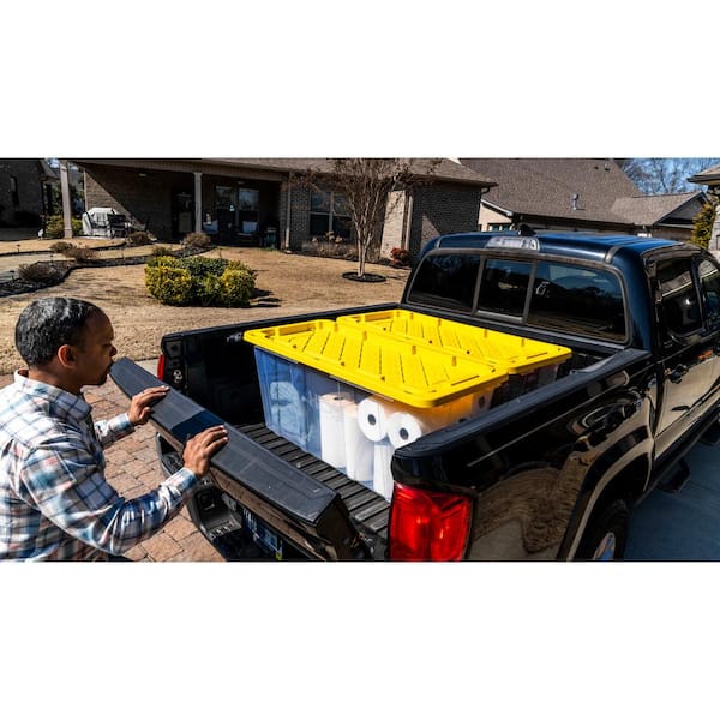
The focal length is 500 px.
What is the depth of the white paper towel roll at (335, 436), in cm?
256.8
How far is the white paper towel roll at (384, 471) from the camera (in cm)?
235.2
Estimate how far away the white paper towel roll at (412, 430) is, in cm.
216.8
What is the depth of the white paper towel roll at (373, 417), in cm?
231.2
